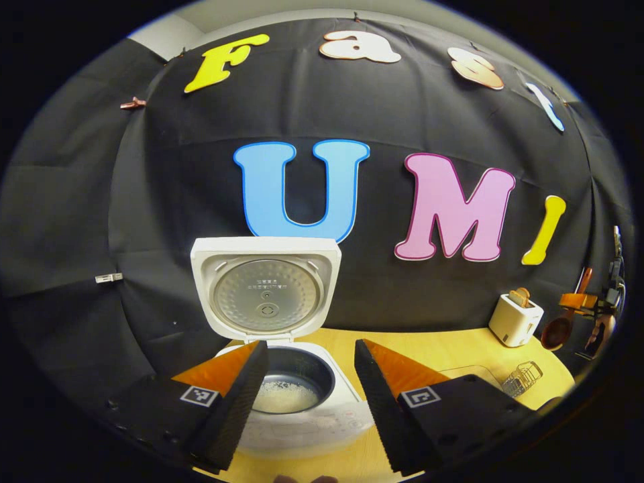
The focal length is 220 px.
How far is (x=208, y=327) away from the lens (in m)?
0.715

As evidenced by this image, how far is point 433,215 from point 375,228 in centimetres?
15.4

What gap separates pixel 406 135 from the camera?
0.426 metres

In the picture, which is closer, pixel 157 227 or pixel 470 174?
pixel 470 174

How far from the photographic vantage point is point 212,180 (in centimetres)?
52.1

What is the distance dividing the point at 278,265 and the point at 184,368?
2.638 ft

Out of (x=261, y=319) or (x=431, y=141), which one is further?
(x=431, y=141)

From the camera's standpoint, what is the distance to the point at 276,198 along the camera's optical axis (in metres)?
0.519

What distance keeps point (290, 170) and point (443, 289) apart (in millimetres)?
579

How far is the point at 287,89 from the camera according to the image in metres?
0.428

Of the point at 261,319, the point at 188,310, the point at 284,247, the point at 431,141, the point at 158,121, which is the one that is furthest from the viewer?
the point at 188,310

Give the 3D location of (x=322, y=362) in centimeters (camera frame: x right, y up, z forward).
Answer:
(0.3, -26.0, 34.7)

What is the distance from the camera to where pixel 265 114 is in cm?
45.3

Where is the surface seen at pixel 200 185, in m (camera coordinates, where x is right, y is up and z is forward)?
(-0.349, 0.187, 0.530)

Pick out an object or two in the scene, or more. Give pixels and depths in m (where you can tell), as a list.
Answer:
- white rice cooker (313, 422)
- wooden spoon (557, 331)
- little rice (284, 396): 0.339 m
- clear flat tray (474, 370)
- small wire holder (522, 378)
- white toaster (515, 320)

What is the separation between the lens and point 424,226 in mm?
492

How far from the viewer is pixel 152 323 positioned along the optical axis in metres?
0.551

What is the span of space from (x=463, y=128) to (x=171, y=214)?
35.50 inches
